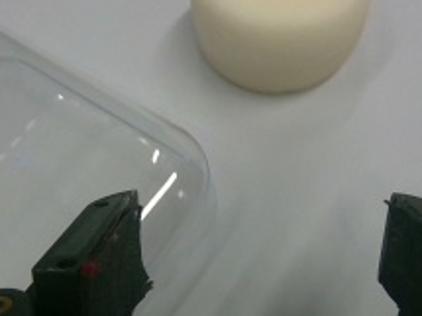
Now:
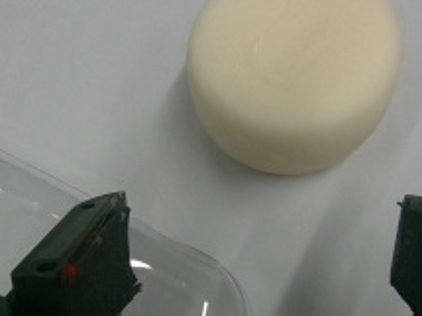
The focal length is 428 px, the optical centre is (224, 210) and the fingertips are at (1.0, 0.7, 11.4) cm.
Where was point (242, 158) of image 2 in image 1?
[231, 73]
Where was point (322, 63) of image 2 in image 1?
out of view
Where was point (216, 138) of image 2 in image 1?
[210, 52]
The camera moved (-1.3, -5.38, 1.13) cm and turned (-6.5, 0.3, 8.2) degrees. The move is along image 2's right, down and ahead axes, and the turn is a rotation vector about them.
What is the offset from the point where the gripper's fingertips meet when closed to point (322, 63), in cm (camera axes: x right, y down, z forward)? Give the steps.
In image 1: out of view, so can't triangulate
Estimated depth ≈ 12.0 cm
Right of the camera = (x − centre x) × depth / focal length = (322 − 224) × 12.0 / 428 = 2.7 cm
Down from the camera = (y − centre y) × depth / focal length = (63 − 210) × 12.0 / 428 = -4.1 cm
Offset = (right, down, depth) − fingertips = (2.7, -4.1, 12.0) − (1.0, 0.7, 11.4) = (1.7, -4.8, 0.6) cm
Between the fingers? no
